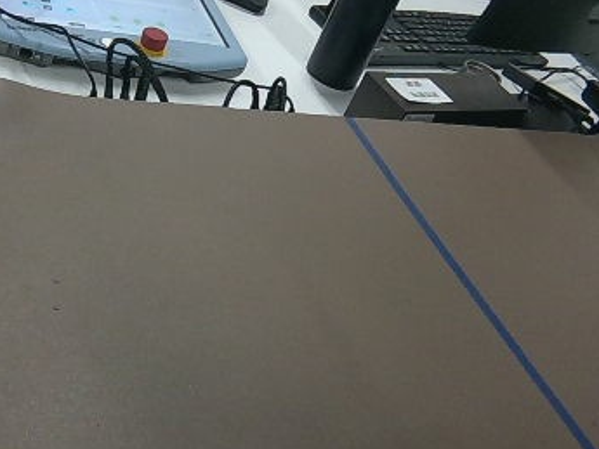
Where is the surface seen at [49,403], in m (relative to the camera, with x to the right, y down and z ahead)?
(-0.128, 0.091, 0.411)

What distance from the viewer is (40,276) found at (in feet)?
1.540

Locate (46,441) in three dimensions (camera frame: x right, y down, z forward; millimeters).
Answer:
(-124, 106, 395)

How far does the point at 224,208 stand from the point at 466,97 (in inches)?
20.24

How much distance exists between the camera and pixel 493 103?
1.025 m

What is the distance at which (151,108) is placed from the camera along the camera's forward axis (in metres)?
0.646

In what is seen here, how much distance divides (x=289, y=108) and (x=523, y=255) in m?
0.284

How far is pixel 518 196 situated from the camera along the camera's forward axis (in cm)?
77.7

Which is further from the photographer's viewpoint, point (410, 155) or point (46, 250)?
point (410, 155)

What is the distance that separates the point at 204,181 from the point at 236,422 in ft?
0.686

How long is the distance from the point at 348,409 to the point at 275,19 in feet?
2.474

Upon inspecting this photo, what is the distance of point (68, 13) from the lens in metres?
0.864

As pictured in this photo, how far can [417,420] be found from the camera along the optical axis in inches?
20.03

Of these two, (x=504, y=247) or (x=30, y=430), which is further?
(x=504, y=247)

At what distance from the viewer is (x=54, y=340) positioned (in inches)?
17.36

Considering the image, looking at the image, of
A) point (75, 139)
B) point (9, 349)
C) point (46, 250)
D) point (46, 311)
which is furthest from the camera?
point (75, 139)

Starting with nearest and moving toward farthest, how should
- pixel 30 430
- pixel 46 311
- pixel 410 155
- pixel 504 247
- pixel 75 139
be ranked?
pixel 30 430 < pixel 46 311 < pixel 75 139 < pixel 504 247 < pixel 410 155

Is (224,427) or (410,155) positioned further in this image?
(410,155)

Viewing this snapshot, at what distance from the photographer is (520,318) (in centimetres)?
63.2

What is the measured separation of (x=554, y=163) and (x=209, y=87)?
1.256 feet

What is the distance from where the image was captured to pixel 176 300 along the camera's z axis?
500 millimetres

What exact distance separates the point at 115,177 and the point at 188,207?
0.056 metres

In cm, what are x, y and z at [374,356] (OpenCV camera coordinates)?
(4.8, 8.5, 53.5)
